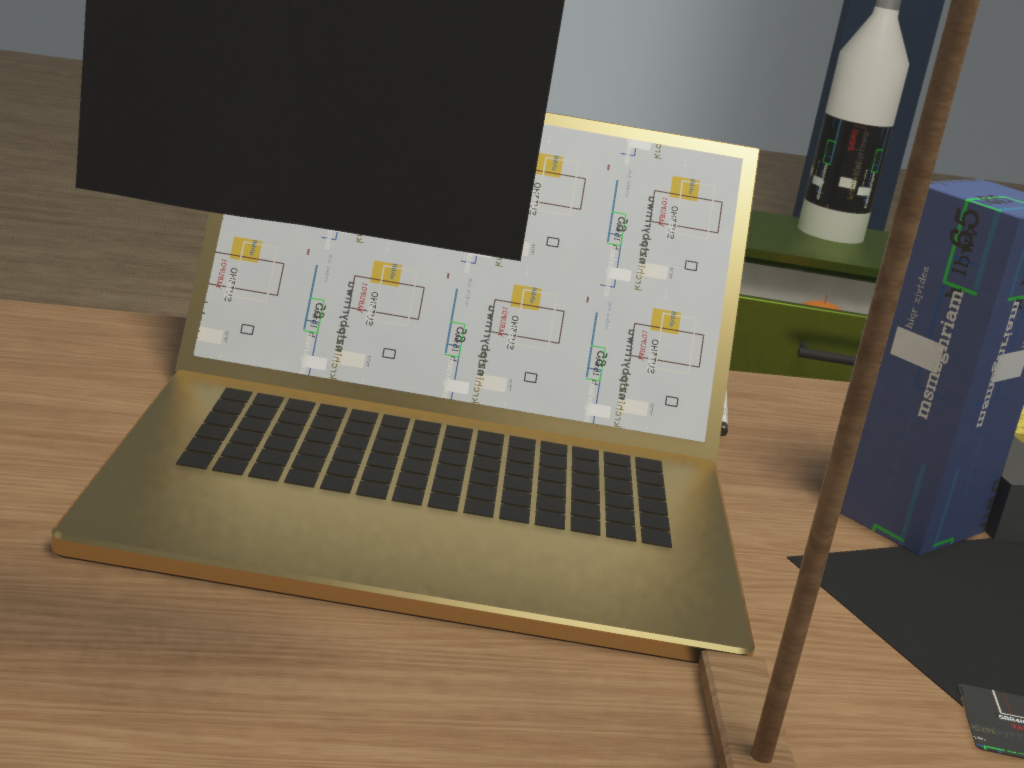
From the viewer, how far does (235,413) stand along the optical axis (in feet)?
2.666

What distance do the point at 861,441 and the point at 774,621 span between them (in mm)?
162

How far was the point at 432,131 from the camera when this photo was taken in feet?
1.574

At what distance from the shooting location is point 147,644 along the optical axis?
606mm

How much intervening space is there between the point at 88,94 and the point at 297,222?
3.19 inches

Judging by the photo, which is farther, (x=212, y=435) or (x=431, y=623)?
(x=212, y=435)

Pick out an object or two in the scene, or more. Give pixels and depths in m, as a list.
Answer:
- laptop [462,412]: 0.864 m

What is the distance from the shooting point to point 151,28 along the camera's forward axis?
0.470m

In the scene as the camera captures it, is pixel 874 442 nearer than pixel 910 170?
No

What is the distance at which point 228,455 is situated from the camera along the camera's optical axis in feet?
2.492

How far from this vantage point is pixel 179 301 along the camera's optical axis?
2.770 m

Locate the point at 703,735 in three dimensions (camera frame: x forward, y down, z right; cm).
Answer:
(61.0, 15.1, 8.2)

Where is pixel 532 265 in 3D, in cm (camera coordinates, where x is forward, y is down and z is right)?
(88.4, -7.4, 1.3)

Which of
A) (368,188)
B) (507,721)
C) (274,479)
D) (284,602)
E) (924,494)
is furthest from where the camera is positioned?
(924,494)

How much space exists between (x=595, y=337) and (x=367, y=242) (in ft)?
0.503

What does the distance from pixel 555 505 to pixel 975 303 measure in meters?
0.251

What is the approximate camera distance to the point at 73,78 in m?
4.534

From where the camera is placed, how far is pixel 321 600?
66.2cm
